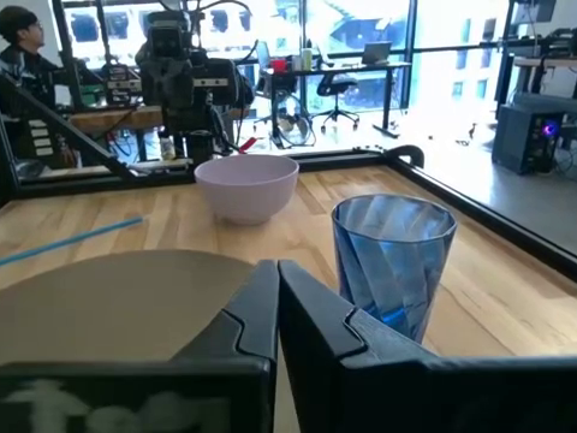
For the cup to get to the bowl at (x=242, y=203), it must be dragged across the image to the left.
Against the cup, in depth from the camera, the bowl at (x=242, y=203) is farther.
